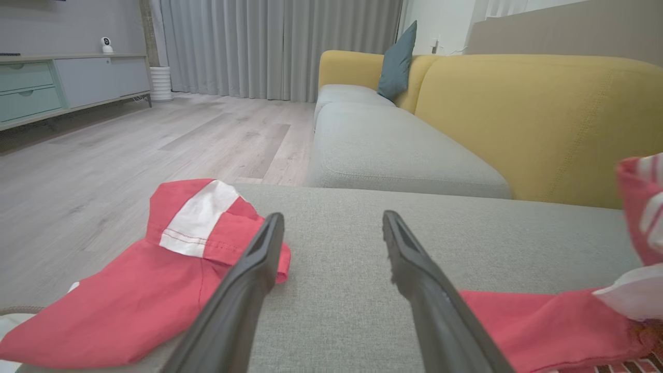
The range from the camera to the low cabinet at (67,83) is 1.63 m.
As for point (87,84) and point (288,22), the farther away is point (288,22).
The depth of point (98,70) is 1.87 m.
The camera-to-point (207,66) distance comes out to 3.40 m.
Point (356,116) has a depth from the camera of 1.14 m.
